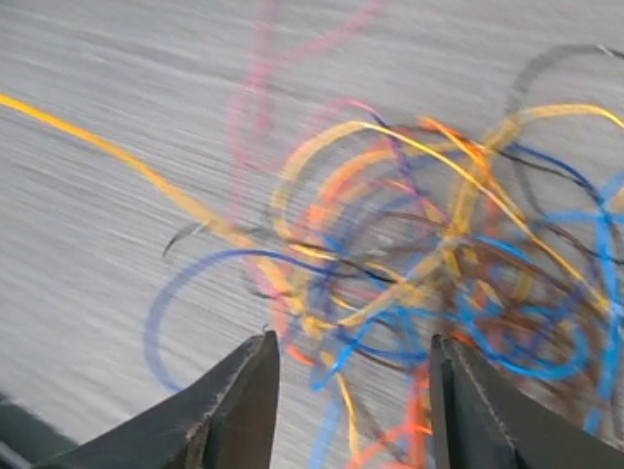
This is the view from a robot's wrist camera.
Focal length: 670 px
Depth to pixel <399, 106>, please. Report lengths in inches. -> Estimated at 13.1 in.
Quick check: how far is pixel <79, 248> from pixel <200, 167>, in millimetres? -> approx 96 mm
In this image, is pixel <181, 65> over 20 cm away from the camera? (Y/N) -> Y
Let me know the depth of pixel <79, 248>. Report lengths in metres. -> Roughly 0.416 m from the viewpoint.
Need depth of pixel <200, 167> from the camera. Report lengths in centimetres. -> The camera is 38.4 cm from pixel <200, 167>.
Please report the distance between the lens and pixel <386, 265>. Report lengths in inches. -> Depth: 12.6 in.
